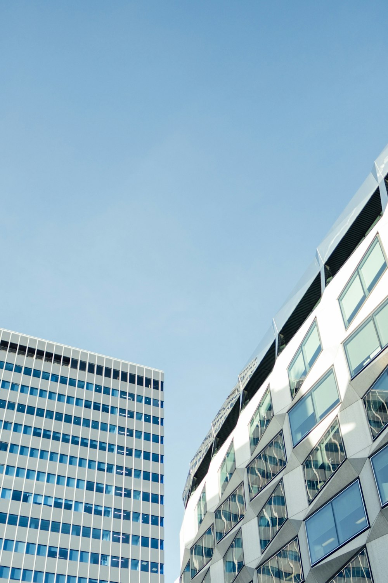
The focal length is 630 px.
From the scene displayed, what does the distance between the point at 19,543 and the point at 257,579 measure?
55312mm

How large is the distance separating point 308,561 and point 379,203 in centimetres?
1543

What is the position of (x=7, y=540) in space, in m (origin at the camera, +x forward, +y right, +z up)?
(75.81, -22.52, -30.13)

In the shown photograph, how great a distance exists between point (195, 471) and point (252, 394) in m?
11.3

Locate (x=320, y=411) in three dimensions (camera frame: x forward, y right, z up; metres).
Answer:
(26.95, 5.43, -5.15)

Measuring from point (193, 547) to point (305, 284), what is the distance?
2028cm

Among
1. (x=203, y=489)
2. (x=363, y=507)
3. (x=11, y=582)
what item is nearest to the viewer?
(x=363, y=507)

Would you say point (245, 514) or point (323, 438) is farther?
point (245, 514)

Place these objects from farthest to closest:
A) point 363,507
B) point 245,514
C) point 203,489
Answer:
1. point 203,489
2. point 245,514
3. point 363,507

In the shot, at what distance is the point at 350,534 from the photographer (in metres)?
22.6

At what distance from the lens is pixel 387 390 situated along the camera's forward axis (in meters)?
22.5

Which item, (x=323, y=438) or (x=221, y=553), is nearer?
(x=323, y=438)

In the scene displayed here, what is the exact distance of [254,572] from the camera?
30.5 metres

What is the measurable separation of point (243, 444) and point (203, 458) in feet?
30.0

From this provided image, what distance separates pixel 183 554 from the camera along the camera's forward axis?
144ft

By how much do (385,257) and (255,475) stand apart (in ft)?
47.8

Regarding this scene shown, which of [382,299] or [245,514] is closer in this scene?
[382,299]

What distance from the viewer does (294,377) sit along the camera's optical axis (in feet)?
99.5

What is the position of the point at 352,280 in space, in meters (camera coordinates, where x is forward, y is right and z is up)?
(26.88, 6.82, 0.46)

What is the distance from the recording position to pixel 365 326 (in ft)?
81.7

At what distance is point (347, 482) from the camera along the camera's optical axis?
23.5 m

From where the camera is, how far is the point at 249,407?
36312 millimetres

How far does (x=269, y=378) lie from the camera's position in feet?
109
